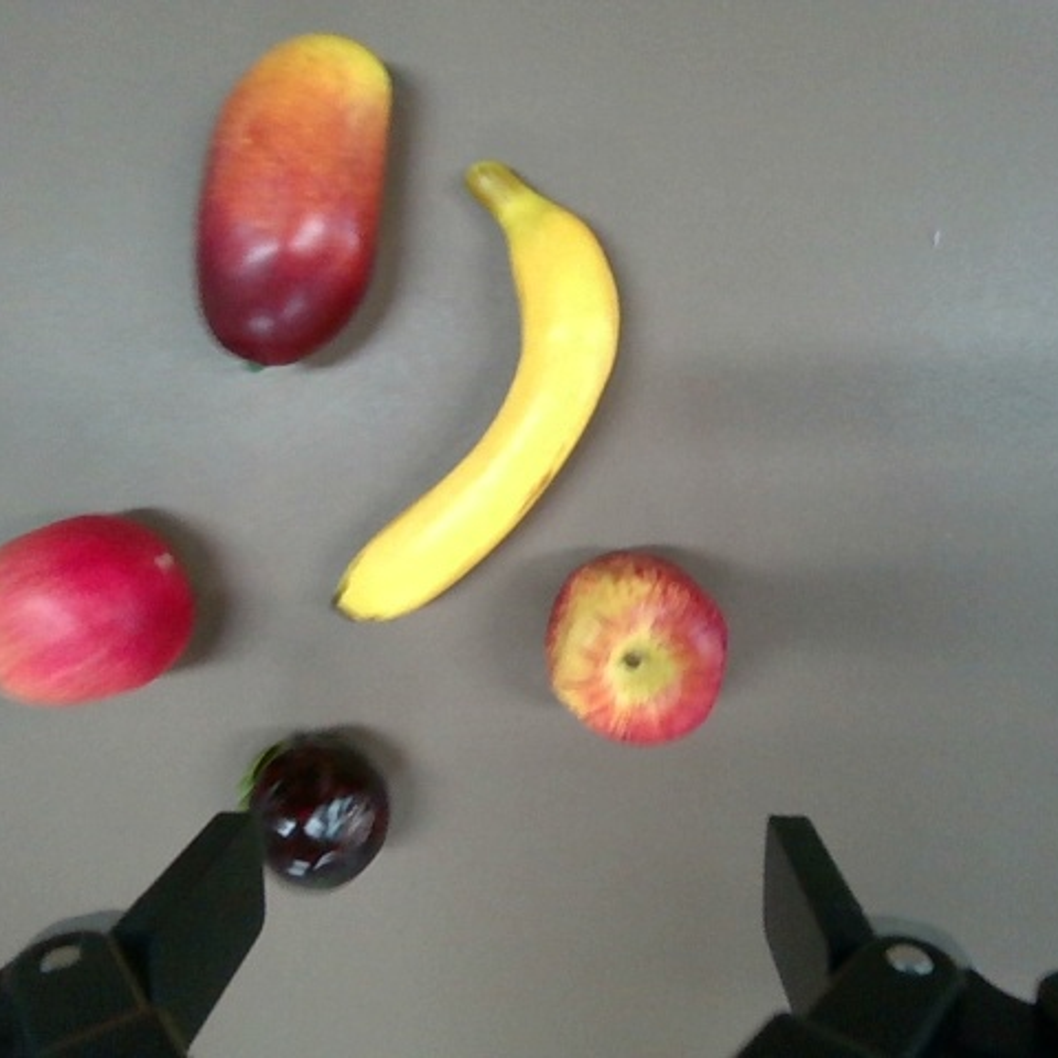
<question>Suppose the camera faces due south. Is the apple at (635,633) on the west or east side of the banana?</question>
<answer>West.</answer>
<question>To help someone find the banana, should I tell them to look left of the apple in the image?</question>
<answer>Yes.</answer>
